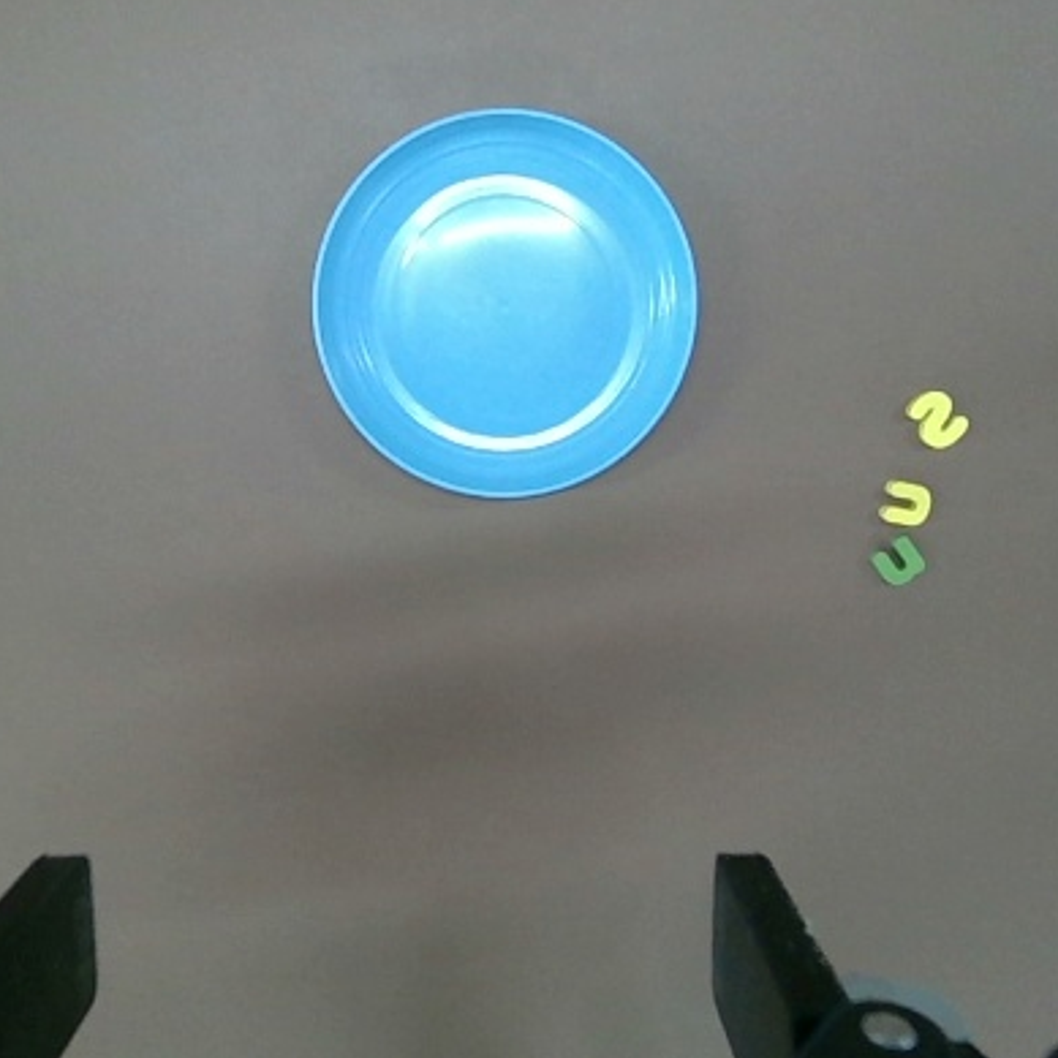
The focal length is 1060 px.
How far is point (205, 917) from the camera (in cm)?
61.9
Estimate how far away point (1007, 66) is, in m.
0.548
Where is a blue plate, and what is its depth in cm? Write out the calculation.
Position in the image: (504, 276)
Endpoints: (504, 110), (504, 496)
Size in pixels = 496 − 110 = 386 px
Actual size ≈ 19.7 cm
Distance = focal length × actual size ÷ size in pixels = 1060 × 19.7 ÷ 386 = 54.1 cm
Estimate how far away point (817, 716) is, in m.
0.603
